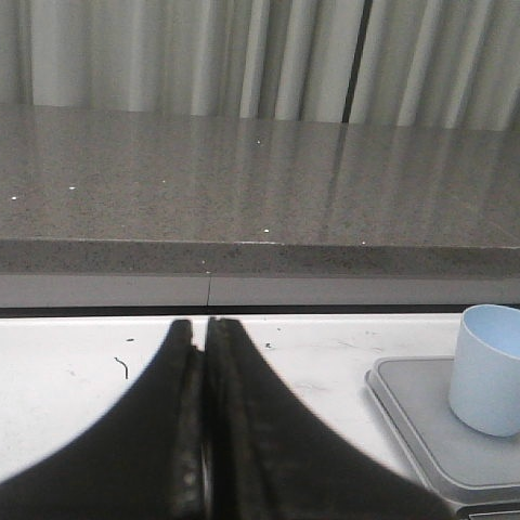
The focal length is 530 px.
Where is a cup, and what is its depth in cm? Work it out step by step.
Pixel: (503, 374)
Edge pixels: (493, 435), (514, 309)
Size in the image = √((514 - 493)² + (435 - 309)²) = 128 px
Real size ≈ 10.1 cm
Depth = focal length · real size / size in the image = 530 · 10.1 / 128 = 41.8 cm
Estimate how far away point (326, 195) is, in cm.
74.5
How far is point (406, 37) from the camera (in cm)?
117.9
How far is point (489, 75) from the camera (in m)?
1.26
